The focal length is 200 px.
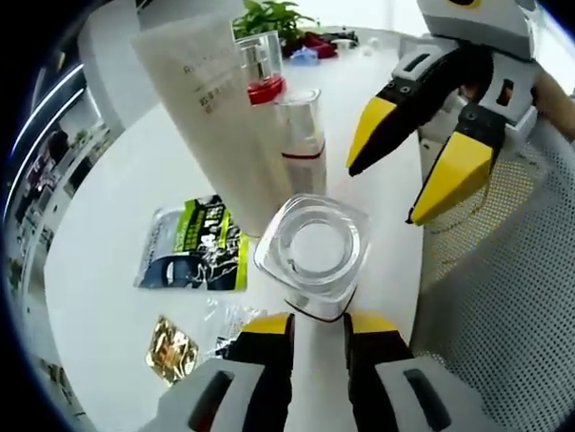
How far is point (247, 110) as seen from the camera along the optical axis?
0.101m

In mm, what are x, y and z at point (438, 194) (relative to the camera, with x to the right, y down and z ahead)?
(60, -10, 64)

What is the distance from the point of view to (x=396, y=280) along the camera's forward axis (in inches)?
5.87

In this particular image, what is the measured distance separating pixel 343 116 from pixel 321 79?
0.259 m

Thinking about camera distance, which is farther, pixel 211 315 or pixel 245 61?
pixel 211 315

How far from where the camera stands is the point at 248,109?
0.102m

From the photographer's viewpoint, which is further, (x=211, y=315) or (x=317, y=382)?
(x=211, y=315)

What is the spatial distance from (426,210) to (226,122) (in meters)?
0.100

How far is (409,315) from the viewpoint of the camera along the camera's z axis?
12.9 centimetres

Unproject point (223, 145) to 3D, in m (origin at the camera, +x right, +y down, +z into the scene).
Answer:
(-0.032, -0.035, 0.093)

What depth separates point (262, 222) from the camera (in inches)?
5.82

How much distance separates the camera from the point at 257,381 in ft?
0.168

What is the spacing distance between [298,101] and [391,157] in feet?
0.605

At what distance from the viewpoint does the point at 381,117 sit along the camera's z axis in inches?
3.54

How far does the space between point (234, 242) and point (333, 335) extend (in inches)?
4.99

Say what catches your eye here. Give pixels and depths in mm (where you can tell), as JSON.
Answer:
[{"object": "red collar", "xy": [266, 91], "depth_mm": 111}, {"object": "potted plant", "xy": [269, 17]}, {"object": "small clear bottle", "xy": [314, 251]}, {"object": "white round table", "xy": [112, 231]}, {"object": "tall white tube", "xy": [211, 116], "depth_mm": 80}, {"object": "gold sachet", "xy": [171, 348], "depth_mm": 144}]

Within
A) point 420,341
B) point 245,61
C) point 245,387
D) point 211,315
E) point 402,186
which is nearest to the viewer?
point 245,387

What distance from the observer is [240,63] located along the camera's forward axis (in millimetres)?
85
